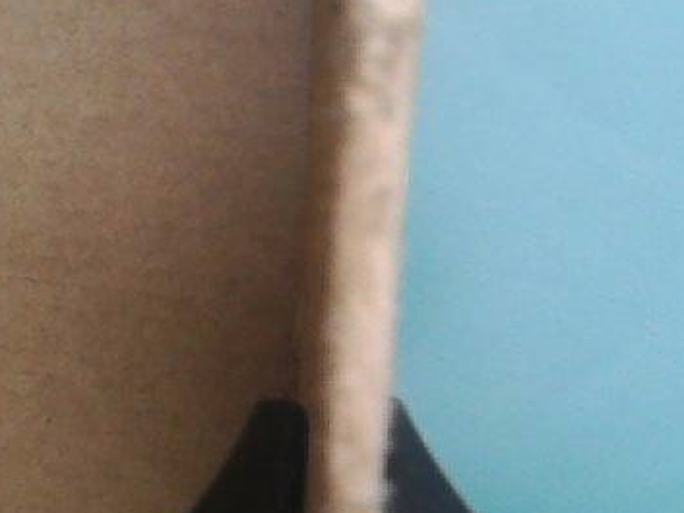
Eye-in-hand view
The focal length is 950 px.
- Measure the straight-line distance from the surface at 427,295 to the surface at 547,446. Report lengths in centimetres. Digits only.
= 4.8
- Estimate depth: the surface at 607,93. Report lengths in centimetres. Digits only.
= 23.1
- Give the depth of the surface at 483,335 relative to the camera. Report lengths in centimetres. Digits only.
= 23.4
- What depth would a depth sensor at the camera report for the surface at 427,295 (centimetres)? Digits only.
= 23.2
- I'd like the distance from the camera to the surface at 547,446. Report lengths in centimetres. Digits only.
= 24.0
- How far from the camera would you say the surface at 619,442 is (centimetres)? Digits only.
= 24.1
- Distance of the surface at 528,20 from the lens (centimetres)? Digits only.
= 22.6
